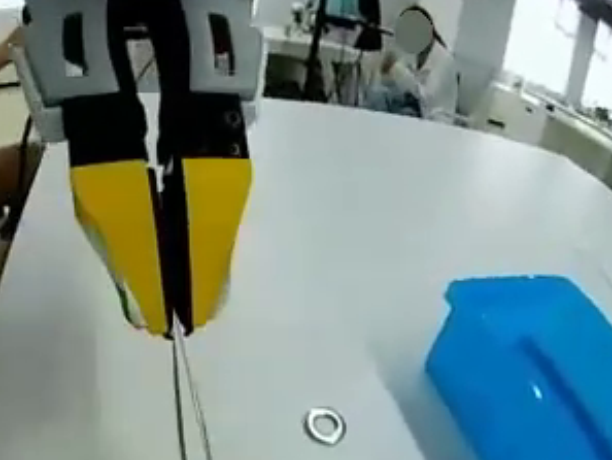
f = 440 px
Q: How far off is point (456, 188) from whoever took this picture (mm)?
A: 517 mm.
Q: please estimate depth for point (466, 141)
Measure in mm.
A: 785 mm.
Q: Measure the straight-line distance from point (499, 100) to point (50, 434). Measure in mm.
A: 3815 mm.
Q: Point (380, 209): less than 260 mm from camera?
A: No.
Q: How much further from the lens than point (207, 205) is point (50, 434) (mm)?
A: 26 mm.
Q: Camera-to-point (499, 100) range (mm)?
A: 3305 mm.
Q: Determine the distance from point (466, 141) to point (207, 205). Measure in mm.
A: 769 mm.
